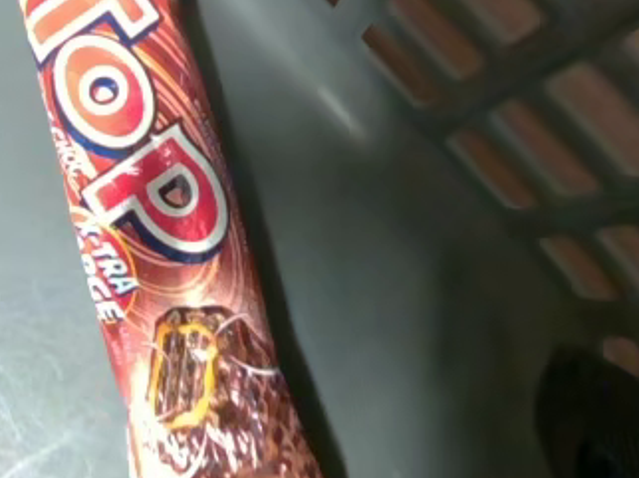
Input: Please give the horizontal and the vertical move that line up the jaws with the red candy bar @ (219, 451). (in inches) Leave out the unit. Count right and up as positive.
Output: (0.0, -2.6)
